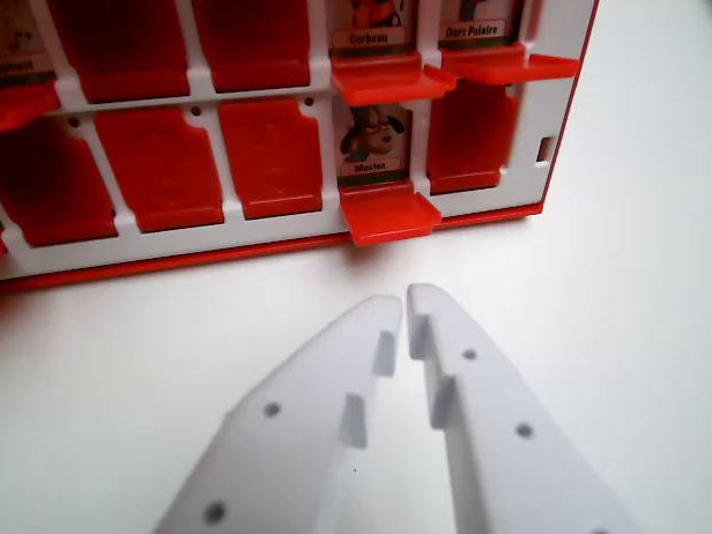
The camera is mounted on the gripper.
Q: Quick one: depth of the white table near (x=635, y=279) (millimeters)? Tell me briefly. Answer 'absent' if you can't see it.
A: 159mm from the camera.
